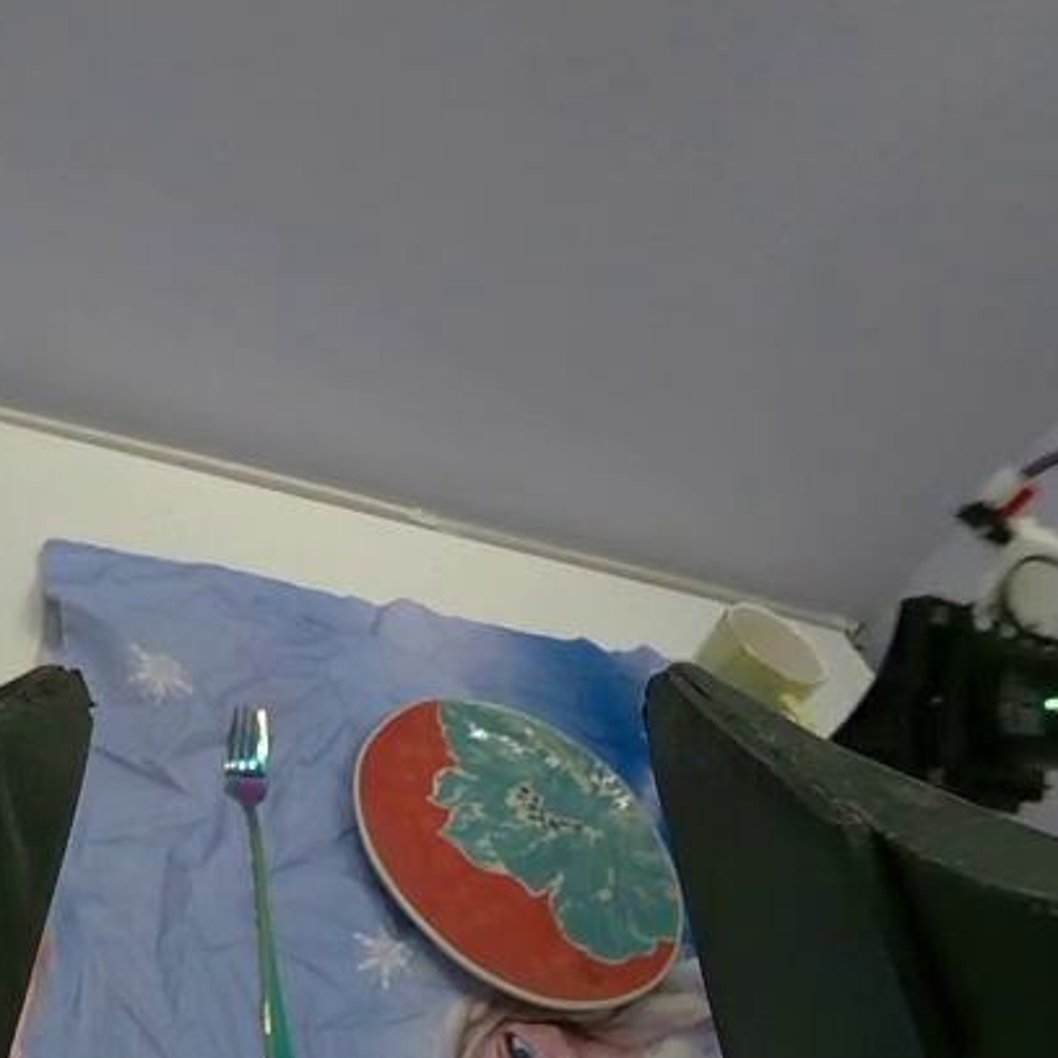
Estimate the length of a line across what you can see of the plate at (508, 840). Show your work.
Physical size ≈ 21.2 cm
Edges: (387, 720), (652, 984)
Size in pixels = √((652 - 387)² + (984 - 720)²) = 374 px
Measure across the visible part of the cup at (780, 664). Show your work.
Physical size ≈ 8.0 cm
Edges: (715, 627), (817, 685)
Size in pixels = √((817 - 715)² + (685 - 627)²) = 117 px
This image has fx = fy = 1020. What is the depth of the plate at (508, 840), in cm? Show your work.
Distance from the camera = focal length × physical size / size in pixels = 1020 × 21.2 / 374 = 57.8 cm
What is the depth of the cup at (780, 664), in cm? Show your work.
Distance from the camera = focal length × physical size / size in pixels = 1020 × 8.0 / 117 = 69.7 cm
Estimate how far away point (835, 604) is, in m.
1.097
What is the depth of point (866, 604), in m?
1.105
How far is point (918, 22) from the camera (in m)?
0.698
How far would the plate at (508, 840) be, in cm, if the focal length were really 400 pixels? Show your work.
Distance from the camera = focal length × physical size / size in pixels = 400 × 21.2 / 374 = 22.7 cm
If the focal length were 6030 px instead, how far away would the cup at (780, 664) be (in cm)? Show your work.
Distance from the camera = focal length × physical size / size in pixels = 6030 × 8.0 / 117 = 412.3 cm
